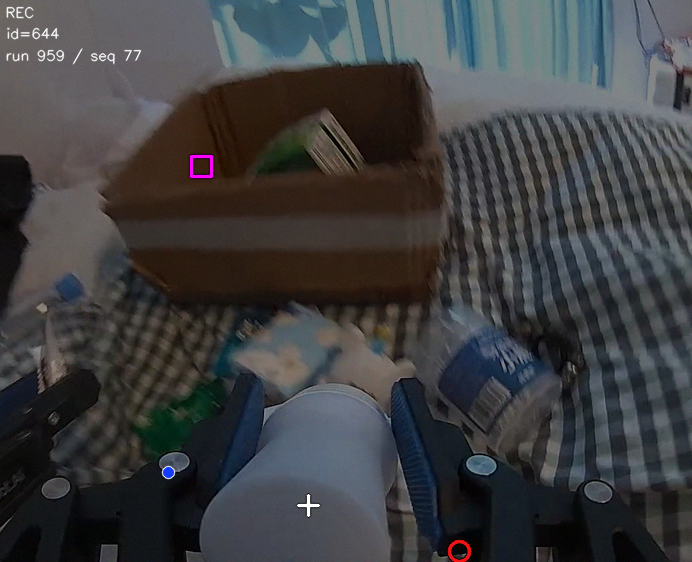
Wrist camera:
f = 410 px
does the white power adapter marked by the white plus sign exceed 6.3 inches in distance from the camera no
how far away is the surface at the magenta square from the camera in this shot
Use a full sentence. From where the picture was taken, the surface at the magenta square is about 18.1 inches away.
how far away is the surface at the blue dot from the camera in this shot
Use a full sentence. The estimated depth of the surface at the blue dot from the camera is 2.8 inches.
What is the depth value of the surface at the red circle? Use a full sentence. Seen from the camera, the surface at the red circle lies at a depth of 2.6 inches.
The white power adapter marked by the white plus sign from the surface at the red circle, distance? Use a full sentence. Taking depth into account, the white power adapter marked by the white plus sign and the surface at the red circle are 1.3 inches apart.
